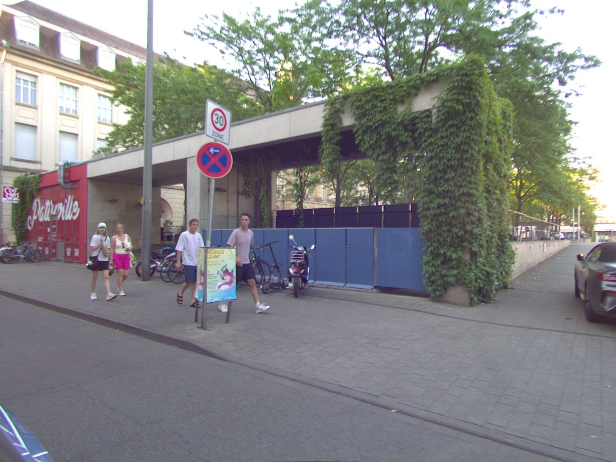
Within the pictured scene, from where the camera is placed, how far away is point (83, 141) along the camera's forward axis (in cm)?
3838

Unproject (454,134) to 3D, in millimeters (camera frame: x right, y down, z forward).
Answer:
(3039, -1929, 7902)

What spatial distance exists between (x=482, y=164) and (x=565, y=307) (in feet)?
10.7

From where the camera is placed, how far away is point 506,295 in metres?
8.93

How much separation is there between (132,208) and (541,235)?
21177mm

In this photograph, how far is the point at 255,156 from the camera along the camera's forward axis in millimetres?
13298

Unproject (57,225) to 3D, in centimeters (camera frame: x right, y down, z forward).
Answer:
(-1398, -27, 2168)

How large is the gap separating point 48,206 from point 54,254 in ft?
9.37

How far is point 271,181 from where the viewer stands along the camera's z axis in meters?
16.6

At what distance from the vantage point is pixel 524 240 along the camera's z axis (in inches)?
550

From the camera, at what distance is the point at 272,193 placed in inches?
652

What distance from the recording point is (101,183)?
19861 millimetres

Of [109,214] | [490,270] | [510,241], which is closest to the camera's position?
[490,270]

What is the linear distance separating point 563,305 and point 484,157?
3.34 m

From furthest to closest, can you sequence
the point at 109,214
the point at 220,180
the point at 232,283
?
1. the point at 109,214
2. the point at 220,180
3. the point at 232,283

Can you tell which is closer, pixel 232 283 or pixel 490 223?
pixel 232 283

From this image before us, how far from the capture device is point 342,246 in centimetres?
998

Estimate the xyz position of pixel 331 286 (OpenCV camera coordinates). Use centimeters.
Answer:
(61, 142, 1008)

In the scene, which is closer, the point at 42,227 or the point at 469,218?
the point at 469,218

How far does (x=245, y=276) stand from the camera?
732cm

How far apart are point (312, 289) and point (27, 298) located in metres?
6.94

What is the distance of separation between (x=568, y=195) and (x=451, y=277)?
32.0 metres

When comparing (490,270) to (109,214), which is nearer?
(490,270)
